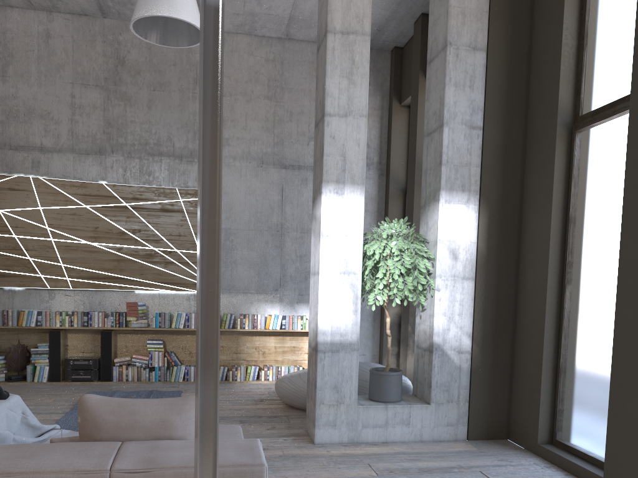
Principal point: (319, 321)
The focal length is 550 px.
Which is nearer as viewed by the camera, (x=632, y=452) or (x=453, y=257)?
(x=632, y=452)

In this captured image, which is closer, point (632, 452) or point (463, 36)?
point (632, 452)

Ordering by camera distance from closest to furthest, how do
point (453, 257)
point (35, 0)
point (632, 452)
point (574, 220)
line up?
point (632, 452) → point (574, 220) → point (453, 257) → point (35, 0)

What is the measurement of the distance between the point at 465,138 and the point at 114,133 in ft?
16.8

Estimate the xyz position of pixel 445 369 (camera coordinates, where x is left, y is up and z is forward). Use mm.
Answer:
(-1237, -473, 5359)

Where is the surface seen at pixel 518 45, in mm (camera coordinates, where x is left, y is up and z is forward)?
(-1907, 2641, 5233)

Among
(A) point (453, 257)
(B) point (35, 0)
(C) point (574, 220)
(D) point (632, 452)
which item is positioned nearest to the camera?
(D) point (632, 452)

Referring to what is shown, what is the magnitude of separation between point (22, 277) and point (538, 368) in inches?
265

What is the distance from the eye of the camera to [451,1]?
508cm

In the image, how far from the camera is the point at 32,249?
7.48 m

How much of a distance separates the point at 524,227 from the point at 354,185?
5.67 feet

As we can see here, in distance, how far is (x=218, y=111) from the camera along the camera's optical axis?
1543mm

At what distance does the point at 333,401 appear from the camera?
204 inches

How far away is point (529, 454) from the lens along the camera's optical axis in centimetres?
507

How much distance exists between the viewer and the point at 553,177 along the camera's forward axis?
487cm

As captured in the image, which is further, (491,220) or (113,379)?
(113,379)

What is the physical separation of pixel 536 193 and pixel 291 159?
4.19 m

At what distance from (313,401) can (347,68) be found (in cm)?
309

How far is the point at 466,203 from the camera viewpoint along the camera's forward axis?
5.27 meters

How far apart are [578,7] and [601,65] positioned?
2.13 feet

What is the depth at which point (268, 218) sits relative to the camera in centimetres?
829

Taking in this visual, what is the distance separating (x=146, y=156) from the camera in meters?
7.89

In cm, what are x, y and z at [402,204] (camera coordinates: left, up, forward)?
(-129, 182, 849)
